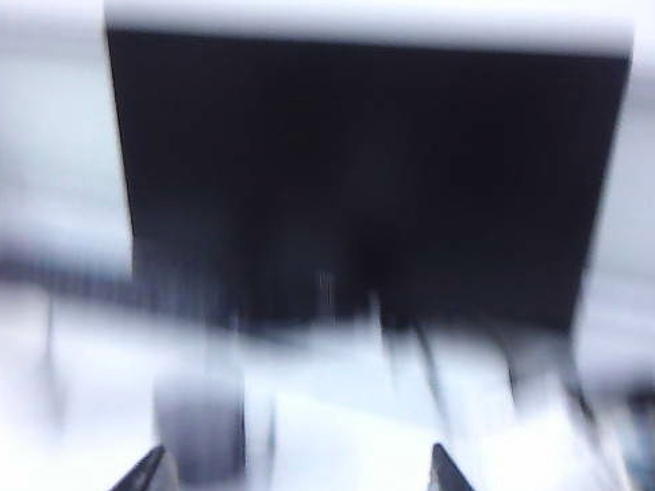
What is the true 3D distance from the surface at <544, 18> to the surface at <370, 420>? Round it. Tell me briefly.
0.46 metres
Estimate how far the surface at <30, 132> lies from the surface at <201, 39> in the physical scene. Round it. Tell me briefly.
I'd say 0.43 metres.
Depth check: is the surface at <30, 132> in front of the surface at <74, 445> from the camera's point of view? Answer yes or no.
No.
The surface at <74, 445> is how far from the surface at <354, 119>? Round it. Tell me briefly.
Roughly 0.42 metres.
what depth is the surface at <366, 364> at
Round it. Tell me briefly.
0.74 metres, roughly.
What's the camera depth reading for the surface at <354, 119>? Round it. Tell me briefly.
0.59 metres, roughly.
Guess how far the surface at <370, 420> is from the lens. Round it. Tell me briefly.
I'd estimate 0.66 metres.
Looking at this photo, what's the depth of the surface at <201, 39>? Round it. Tell me briefly.
Maybe 0.62 metres.
